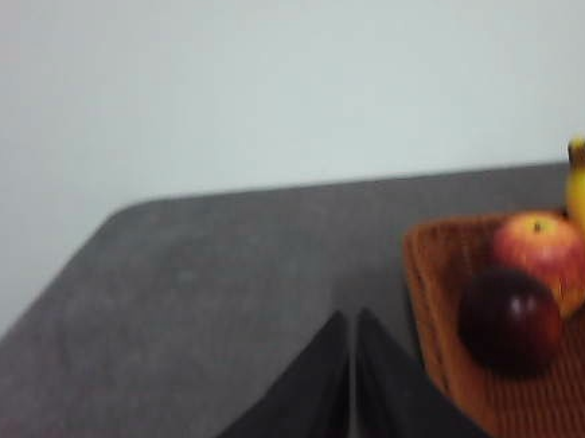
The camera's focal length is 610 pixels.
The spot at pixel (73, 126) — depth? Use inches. 29 inches
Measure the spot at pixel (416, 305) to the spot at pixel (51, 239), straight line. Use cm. 57 centimetres
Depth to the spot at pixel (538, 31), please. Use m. 0.67 metres
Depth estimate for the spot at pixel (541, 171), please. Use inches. 28 inches
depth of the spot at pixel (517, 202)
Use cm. 64 centimetres
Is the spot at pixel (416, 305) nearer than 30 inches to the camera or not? yes
